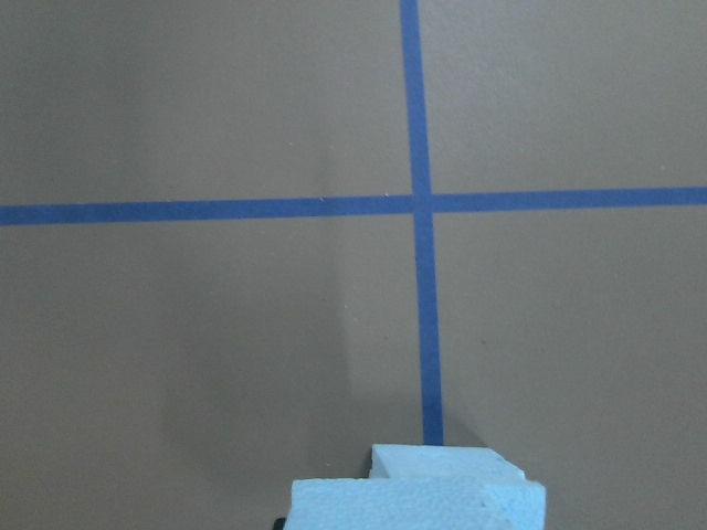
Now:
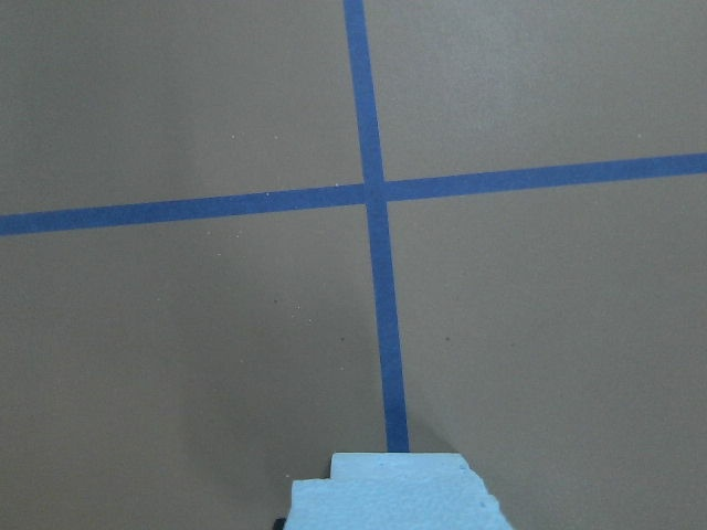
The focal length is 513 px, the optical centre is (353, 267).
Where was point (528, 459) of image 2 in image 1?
[553, 458]
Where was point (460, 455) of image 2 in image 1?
[492, 450]
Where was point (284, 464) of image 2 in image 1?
[327, 452]
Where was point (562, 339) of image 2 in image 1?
[588, 348]
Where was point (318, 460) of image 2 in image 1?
[358, 451]
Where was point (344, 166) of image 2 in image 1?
[394, 177]
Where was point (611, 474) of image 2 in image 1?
[628, 474]
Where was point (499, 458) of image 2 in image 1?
[527, 455]
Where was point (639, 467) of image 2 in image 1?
[653, 469]
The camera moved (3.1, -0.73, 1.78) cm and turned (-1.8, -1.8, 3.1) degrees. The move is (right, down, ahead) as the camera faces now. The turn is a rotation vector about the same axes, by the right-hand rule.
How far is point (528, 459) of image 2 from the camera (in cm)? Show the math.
Same point in image 1: (553, 458)
Lens distortion: small
With the camera's turn undone = (553, 458) rotated by (1.8, 1.8, -3.1) degrees = (579, 431)
Parallax in x = 579 - 528 = 51 px
Pixels from centre = 579 - 353 = 226 px
Depth = (focal length * move right - pixels from centre * move ahead) / parallax = (513 * 3.1 - 226 * 1.78) / 51 = (1590.3 - 402.28) / 51 = 1188.02 / 51 = 23.3 cm
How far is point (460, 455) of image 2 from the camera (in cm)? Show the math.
Same point in image 1: (492, 450)
Lens distortion: small
With the camera's turn undone = (492, 450) rotated by (1.8, 1.8, -3.1) degrees = (517, 425)
Parallax in x = 517 - 460 = 57 px
Pixels from centre = 517 - 353 = 164 px
Depth = (focal length * move right - pixels from centre * move ahead) / parallax = (513 * 3.1 - 164 * 1.78) / 57 = (1590.3 - 291.92) / 57 = 1298.38 / 57 = 22.8 cm
